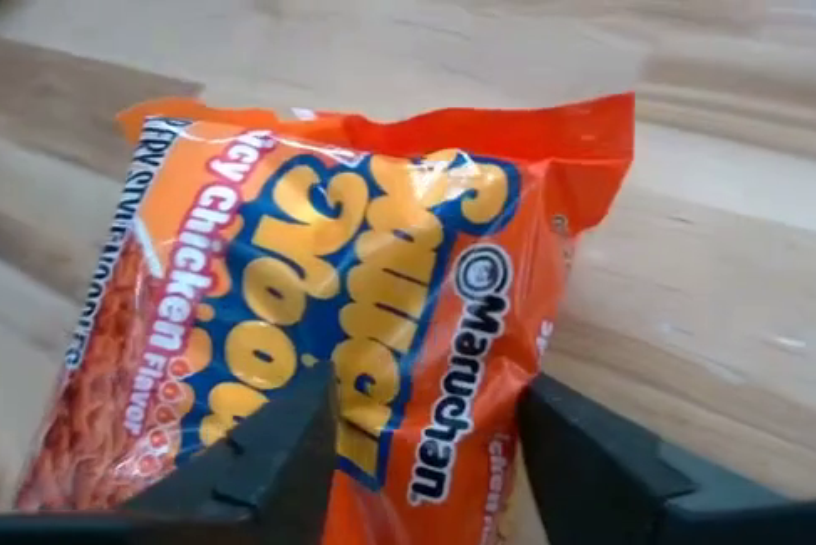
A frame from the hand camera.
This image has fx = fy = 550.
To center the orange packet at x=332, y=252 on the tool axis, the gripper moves 1.9 cm left and 2.9 cm up.
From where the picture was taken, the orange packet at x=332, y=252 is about 10.3 cm away.
